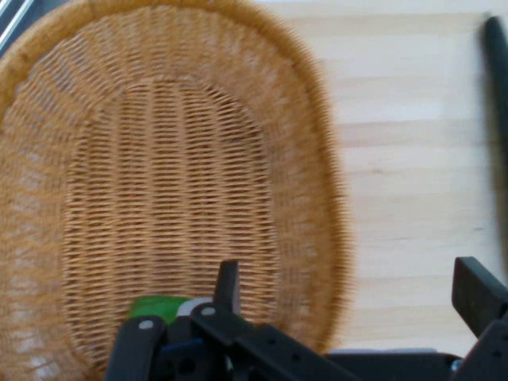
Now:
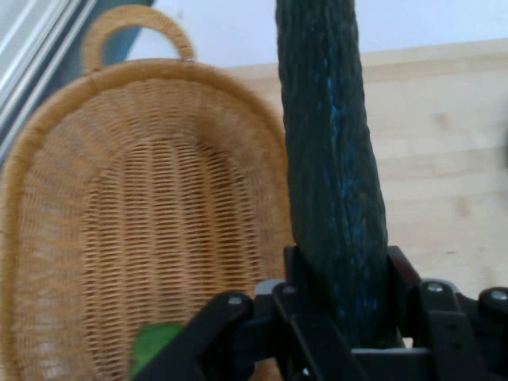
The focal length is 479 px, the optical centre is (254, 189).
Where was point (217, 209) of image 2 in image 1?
[227, 167]
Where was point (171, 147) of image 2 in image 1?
[177, 91]
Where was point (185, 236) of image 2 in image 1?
[187, 196]
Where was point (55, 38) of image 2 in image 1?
out of view
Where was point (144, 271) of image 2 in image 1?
[138, 232]
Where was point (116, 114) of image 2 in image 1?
[113, 47]
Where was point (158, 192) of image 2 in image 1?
[159, 143]
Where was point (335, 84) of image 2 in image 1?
out of view
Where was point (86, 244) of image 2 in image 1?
[72, 197]
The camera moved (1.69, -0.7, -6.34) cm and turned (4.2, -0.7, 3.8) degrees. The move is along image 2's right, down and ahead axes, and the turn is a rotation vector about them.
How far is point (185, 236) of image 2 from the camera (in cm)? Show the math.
In image 1: (187, 196)
Lens distortion: small
Without the rotation = (187, 196) rotated by (-4.2, 0.7, -3.8) degrees = (194, 235)
Shift in x = 194 - 185 = 9 px, too small to triangulate
Depth: about 44.6 cm
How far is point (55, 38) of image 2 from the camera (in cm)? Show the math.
In image 1: out of view, so can't triangulate
Depth: about 58.3 cm
